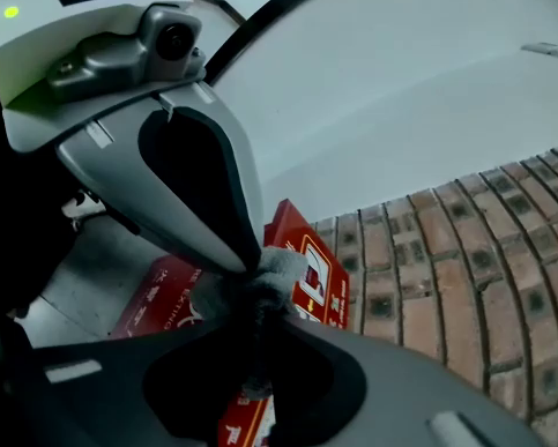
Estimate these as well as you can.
Find the distance between the point at 348,121 and the camera. Use m.

approx. 0.409 m

Distance of the bunched grey cloth at 283,275 from the lens in m?

approx. 0.115 m

So is the point at 150,228 further from the camera than 0.033 m, would you say? (Y/N)

Y

closer one? the point at 285,218 / the point at 102,250

the point at 285,218

Relative to the point at 343,280, how far back does the point at 315,190 sit in m?

approx. 0.164 m

